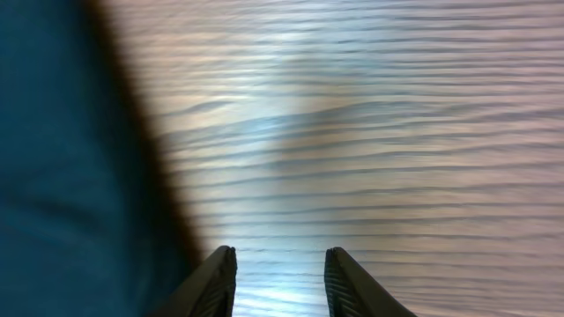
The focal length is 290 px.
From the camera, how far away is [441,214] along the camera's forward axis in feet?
0.527

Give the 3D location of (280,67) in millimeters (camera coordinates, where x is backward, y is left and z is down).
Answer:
(-153, -1, -48)

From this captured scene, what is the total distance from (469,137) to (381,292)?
124 mm

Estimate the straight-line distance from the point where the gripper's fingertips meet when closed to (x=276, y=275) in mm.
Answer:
95

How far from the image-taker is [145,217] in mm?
176

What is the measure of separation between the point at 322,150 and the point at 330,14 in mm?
71

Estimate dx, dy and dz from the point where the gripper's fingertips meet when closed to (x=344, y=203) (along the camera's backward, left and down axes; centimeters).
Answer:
(-7.1, -3.8, -0.8)

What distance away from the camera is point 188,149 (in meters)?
0.170

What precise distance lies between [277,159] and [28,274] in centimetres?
18.2

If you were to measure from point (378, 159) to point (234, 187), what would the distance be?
8.4 cm

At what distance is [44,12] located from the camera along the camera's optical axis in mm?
155

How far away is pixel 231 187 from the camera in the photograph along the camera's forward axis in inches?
6.76

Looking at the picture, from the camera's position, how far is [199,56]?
157 millimetres

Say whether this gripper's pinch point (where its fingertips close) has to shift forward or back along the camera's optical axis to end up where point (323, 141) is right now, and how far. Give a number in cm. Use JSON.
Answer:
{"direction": "forward", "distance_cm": 6.5}

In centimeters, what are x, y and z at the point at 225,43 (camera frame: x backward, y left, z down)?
(-15.4, 2.9, -6.2)

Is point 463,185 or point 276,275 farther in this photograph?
point 276,275

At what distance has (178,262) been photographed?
182 millimetres

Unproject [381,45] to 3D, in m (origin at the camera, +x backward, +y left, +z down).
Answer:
(-0.145, -0.052, -0.057)

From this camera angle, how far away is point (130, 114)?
17.0cm

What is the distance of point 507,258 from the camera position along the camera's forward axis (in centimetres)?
16.2

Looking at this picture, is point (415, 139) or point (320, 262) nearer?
point (415, 139)

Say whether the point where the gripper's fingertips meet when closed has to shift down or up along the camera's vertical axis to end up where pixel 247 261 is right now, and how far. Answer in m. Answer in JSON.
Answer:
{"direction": "down", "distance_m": 0.031}

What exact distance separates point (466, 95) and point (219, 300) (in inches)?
5.89

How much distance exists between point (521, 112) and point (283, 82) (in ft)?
0.404
